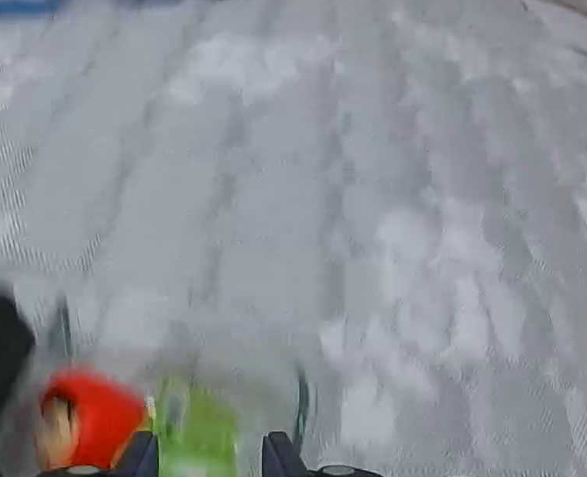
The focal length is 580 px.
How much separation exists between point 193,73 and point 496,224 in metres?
0.275

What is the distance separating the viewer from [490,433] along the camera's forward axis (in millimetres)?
274

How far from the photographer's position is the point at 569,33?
2.851 ft

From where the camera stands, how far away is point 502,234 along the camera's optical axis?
398 mm

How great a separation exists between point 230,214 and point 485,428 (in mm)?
194

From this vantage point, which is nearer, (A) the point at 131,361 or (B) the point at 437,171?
(A) the point at 131,361

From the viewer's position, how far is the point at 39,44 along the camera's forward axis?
482 mm

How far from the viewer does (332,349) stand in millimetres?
293

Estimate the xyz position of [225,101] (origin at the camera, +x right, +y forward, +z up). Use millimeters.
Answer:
(-52, 453, 110)

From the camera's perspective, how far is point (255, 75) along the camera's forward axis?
1.620ft

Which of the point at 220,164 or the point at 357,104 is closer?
the point at 220,164

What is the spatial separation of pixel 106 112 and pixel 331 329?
0.789 ft

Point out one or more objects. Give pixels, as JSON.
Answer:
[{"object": "blurred green toy", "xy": [197, 447]}]

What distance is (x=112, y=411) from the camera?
0.629 ft

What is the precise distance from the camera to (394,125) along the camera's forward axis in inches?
18.77

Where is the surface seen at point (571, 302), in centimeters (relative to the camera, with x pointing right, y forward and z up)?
(19.2, 36.3, -3.8)

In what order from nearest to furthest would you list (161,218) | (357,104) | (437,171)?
(161,218), (437,171), (357,104)

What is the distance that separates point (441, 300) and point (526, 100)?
0.368m
